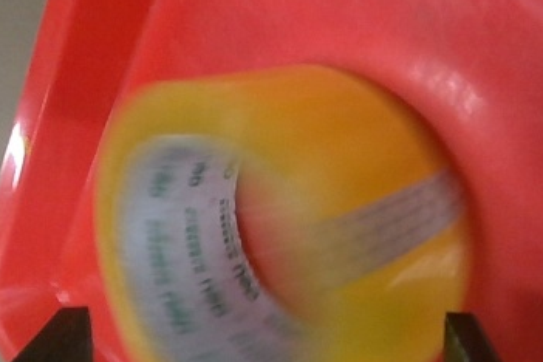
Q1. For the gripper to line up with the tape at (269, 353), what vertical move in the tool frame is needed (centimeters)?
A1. 2.3 down

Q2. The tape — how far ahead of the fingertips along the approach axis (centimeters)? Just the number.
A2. 2.7

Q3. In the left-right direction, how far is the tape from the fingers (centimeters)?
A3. 0.3 left

